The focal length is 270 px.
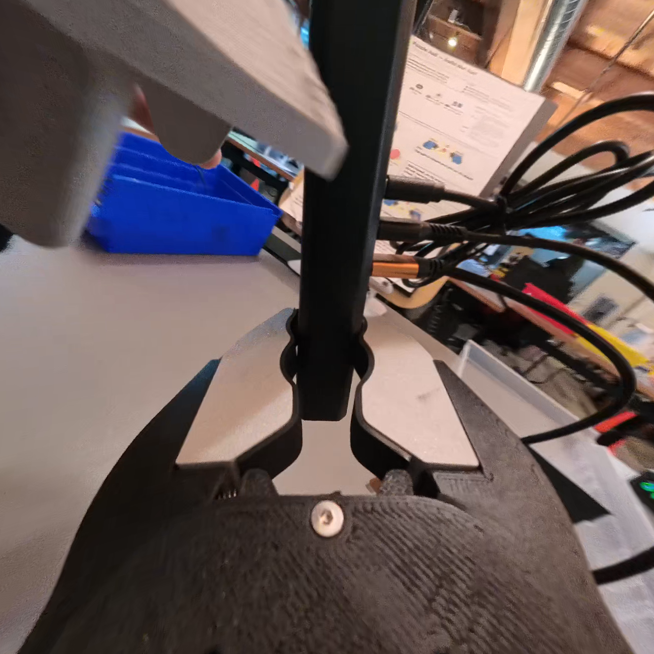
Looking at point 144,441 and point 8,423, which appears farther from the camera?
point 8,423

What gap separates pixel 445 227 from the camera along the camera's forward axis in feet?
0.351

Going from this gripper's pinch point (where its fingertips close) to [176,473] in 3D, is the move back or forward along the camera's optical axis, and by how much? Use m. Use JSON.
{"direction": "back", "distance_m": 0.084}

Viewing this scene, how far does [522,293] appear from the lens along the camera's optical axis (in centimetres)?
11.8

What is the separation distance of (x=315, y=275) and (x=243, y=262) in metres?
0.463

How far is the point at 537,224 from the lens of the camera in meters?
0.109

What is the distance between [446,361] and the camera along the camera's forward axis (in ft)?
1.984

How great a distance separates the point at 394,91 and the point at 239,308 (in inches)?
14.15

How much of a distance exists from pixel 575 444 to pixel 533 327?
1.450 m

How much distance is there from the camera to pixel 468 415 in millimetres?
75

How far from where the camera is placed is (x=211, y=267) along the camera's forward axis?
444 mm

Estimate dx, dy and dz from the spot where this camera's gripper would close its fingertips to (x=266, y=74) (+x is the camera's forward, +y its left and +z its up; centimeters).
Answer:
(-10.7, 0.9, 2.7)

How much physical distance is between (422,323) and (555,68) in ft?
15.103

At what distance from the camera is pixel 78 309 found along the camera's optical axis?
268mm

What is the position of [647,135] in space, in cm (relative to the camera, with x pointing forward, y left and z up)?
(431.2, -503.4, 301.6)

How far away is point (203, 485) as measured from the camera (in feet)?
0.192

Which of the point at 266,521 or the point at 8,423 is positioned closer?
the point at 266,521

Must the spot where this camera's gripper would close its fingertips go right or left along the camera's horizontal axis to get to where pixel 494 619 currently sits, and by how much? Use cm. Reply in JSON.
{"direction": "right", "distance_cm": 2.4}

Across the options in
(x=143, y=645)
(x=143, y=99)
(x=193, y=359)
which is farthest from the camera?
(x=193, y=359)

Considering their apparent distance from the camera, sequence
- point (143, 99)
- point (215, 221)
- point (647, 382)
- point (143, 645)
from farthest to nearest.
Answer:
1. point (647, 382)
2. point (215, 221)
3. point (143, 99)
4. point (143, 645)

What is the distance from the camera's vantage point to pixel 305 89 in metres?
0.042

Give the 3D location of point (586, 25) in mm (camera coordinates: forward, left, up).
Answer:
(2855, -2695, 3135)

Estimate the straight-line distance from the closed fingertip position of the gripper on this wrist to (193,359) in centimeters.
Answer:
20.5

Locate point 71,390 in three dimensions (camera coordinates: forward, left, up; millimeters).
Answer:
(210, 196, -49)

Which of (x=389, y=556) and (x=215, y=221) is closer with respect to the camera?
(x=389, y=556)

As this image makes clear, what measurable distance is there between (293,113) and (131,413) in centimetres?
25.3

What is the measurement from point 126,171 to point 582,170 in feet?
20.660
